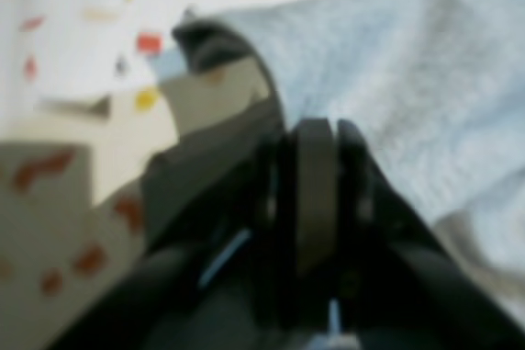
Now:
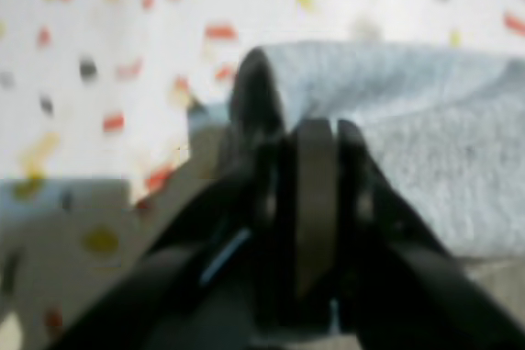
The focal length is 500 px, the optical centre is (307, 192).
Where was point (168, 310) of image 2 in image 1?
on the gripper
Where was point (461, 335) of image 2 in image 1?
on the gripper
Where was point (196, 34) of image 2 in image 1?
hidden
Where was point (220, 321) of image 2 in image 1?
on the gripper
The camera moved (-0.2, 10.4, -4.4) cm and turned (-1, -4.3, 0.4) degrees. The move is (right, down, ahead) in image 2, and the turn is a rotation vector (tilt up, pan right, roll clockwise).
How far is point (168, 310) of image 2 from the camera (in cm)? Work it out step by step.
Match in image 1: it moves with the camera, so can't triangulate
Estimated depth ≈ 6.9 cm
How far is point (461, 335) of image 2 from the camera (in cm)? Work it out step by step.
Match in image 1: it moves with the camera, so can't triangulate
Estimated depth ≈ 6.4 cm
